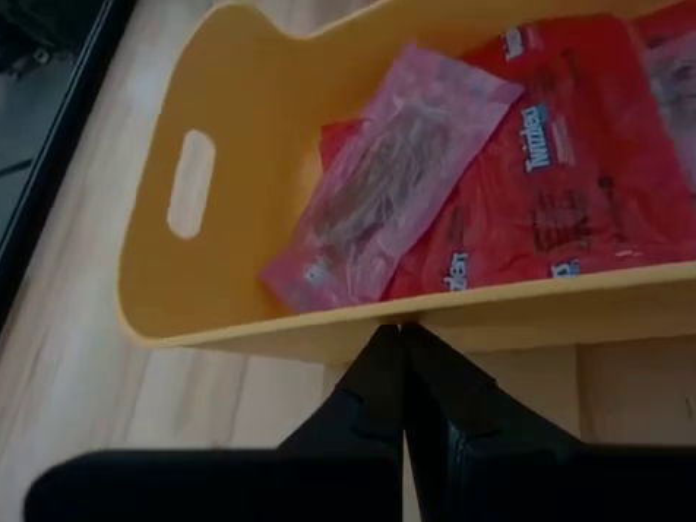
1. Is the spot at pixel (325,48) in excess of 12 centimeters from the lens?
yes
